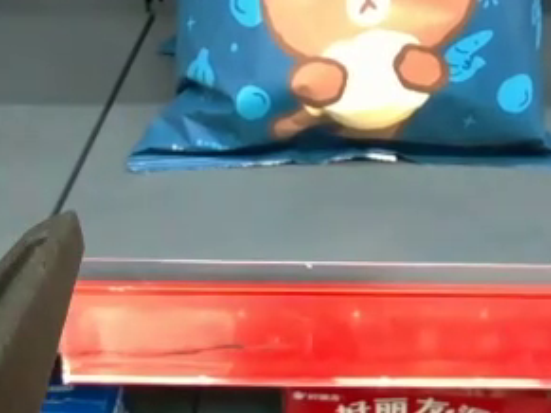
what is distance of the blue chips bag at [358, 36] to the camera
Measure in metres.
About 0.253 m.
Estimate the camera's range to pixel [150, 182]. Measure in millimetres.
About 281 mm.
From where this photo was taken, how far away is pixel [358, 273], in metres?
About 0.238 m.
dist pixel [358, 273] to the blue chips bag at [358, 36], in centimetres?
About 9.6 cm.
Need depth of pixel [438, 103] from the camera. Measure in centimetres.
About 26.8 cm.
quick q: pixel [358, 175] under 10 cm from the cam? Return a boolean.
False
